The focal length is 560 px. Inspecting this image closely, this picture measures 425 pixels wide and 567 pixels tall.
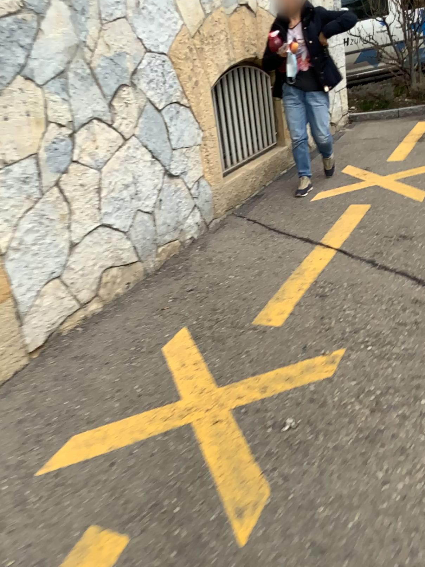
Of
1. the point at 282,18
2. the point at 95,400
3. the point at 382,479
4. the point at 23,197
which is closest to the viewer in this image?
the point at 382,479

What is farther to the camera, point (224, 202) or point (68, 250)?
point (224, 202)

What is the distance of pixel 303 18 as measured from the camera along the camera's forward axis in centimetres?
403

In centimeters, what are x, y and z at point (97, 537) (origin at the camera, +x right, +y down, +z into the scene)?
(-33, 73, 165)

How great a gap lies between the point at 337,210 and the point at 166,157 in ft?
4.28

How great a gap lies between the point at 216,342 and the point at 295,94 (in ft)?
7.97

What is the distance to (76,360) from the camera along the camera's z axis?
2561 millimetres

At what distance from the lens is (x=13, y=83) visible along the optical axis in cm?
240

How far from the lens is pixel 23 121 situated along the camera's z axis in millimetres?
2458

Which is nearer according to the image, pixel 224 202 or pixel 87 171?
pixel 87 171

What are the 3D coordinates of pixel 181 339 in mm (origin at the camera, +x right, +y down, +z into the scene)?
(-141, 258, 2577)

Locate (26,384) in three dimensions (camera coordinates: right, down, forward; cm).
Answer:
(-81, 44, 243)

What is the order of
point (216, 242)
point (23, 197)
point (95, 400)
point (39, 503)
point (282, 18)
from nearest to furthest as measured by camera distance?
point (39, 503) < point (95, 400) < point (23, 197) < point (216, 242) < point (282, 18)

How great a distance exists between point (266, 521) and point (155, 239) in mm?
2109

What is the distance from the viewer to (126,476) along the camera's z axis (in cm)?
186

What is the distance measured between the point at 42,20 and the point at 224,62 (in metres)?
1.86

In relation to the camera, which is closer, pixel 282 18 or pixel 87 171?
pixel 87 171

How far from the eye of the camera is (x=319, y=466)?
5.81 ft

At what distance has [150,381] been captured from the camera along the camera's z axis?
234 cm

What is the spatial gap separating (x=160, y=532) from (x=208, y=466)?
11.1 inches

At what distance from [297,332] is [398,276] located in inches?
28.3

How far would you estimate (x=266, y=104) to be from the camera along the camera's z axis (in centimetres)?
491

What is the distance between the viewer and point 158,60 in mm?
3323
